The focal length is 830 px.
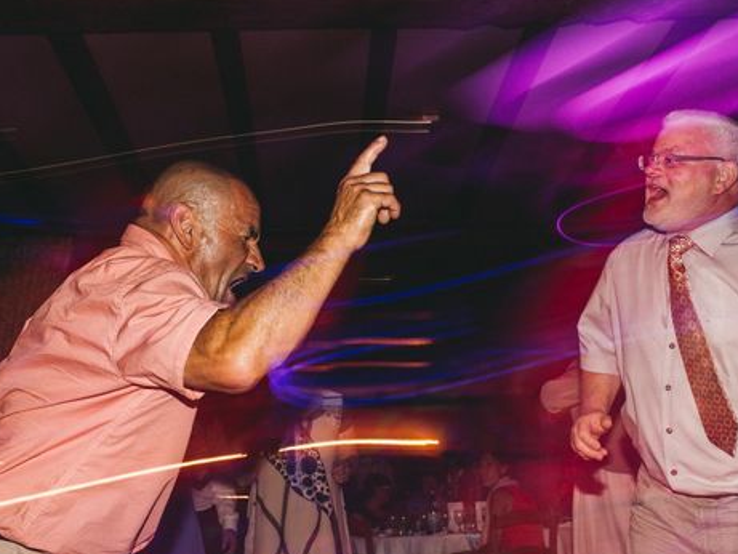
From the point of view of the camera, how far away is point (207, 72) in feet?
18.2

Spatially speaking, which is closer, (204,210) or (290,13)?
(204,210)

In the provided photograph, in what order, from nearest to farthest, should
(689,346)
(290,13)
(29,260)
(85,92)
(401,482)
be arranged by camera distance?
1. (689,346)
2. (290,13)
3. (85,92)
4. (29,260)
5. (401,482)

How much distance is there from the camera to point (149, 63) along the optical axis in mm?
5377

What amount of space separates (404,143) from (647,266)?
161 inches

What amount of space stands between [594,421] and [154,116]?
4.28m

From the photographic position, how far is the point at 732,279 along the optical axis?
2.92m

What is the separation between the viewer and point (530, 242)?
8.97 m

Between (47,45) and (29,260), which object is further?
(29,260)

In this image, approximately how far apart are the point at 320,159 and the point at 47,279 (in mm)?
2958

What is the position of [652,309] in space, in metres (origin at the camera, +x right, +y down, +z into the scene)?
(1.04, 0.12, 3.07)

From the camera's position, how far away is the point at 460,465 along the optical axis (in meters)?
11.1

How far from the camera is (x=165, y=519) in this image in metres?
5.60

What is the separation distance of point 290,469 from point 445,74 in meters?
2.89

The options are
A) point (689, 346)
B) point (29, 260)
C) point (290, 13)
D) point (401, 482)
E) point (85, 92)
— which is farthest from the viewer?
point (401, 482)

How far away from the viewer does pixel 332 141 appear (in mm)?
6857

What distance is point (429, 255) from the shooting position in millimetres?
9272

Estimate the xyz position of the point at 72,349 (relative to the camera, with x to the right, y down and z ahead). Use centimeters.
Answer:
(-79, 19, 220)

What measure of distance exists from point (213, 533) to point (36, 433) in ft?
14.8

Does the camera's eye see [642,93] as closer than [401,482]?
Yes

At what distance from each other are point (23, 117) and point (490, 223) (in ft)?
15.9

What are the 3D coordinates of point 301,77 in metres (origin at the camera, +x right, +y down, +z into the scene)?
(-0.47, -1.39, 5.73)

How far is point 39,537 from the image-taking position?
2152mm
